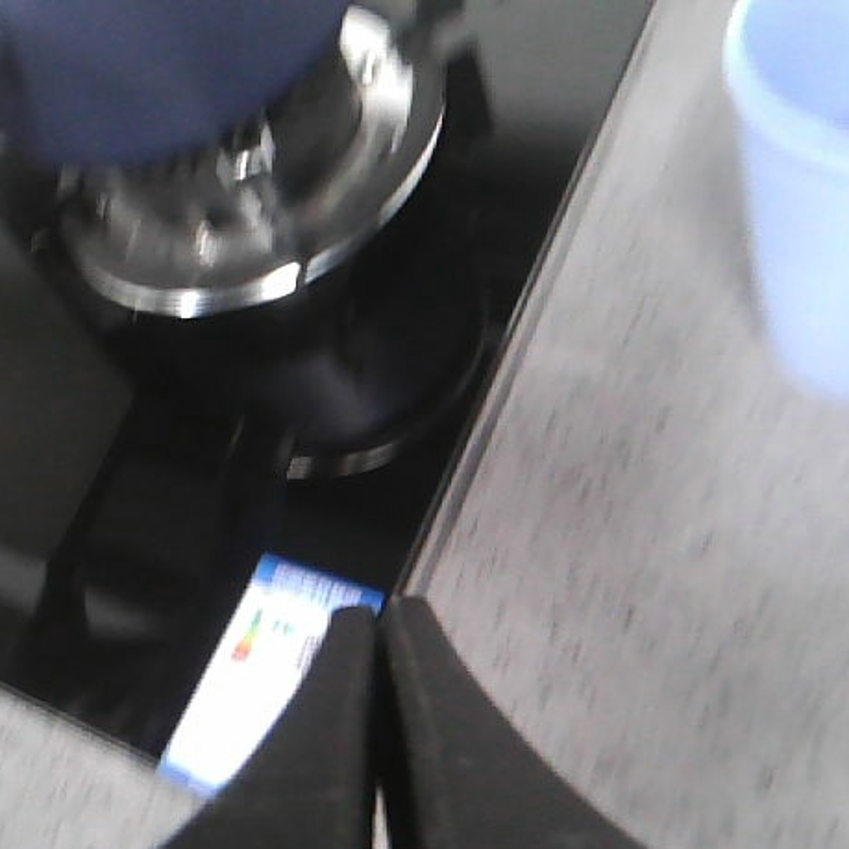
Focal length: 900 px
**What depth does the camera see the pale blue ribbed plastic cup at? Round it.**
10 inches

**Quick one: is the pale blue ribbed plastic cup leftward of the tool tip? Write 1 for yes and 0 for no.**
0

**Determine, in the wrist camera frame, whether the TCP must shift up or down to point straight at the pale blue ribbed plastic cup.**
Up

